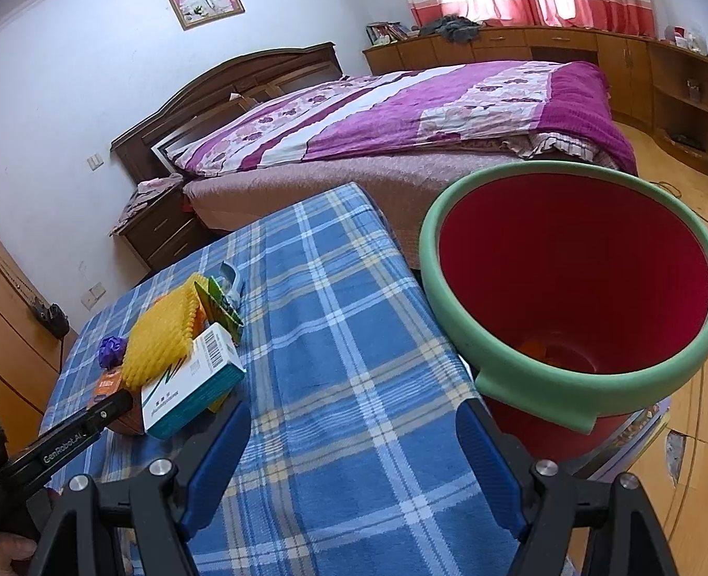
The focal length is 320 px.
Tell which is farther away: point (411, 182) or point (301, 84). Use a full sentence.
Between point (411, 182) and point (301, 84), the one lying at greater depth is point (301, 84).
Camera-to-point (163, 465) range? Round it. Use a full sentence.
Point (163, 465) sits 7 cm from the camera.
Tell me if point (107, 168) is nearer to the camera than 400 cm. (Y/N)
Y
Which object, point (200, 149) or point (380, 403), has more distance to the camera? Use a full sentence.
In terms of distance to the camera, between point (200, 149) and point (380, 403) the larger belongs to point (200, 149).
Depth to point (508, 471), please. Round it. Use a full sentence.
In this image, the depth of point (508, 471) is roughly 7 cm.
